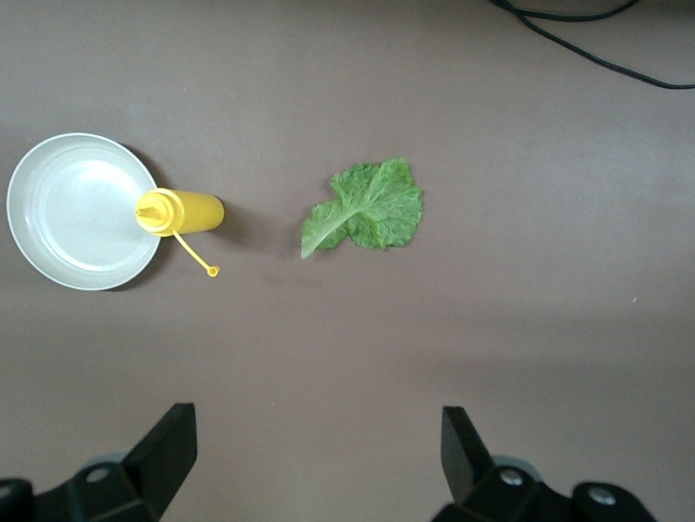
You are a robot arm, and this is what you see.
[request] Sweeping a vertical line from the image's left edge toward its right, would it reach the green lettuce leaf before the translucent yellow squeeze bottle at column 167, row 212?
[reply] no
[request] If the aim is to nudge the green lettuce leaf so it ends up further from the translucent yellow squeeze bottle at column 167, row 212, should the gripper contact the green lettuce leaf on its right or left side from the camera's perspective?
[reply] left
